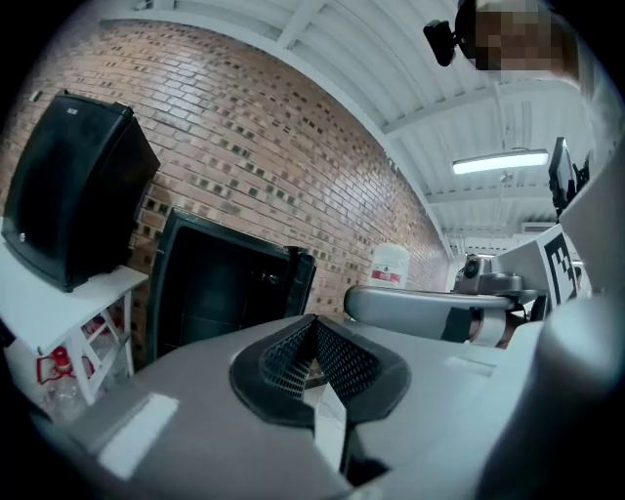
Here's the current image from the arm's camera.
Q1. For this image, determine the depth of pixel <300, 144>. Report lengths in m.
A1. 0.803 meters from the camera.

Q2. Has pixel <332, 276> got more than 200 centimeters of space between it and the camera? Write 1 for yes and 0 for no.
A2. 0

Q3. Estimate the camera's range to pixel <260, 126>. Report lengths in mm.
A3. 658 millimeters, roughly.

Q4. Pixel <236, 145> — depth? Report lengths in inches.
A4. Estimated at 23.9 inches.

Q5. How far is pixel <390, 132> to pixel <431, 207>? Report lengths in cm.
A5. 179.4 centimeters or so.

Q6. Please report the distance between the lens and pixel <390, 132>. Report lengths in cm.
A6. 133.0 centimeters.

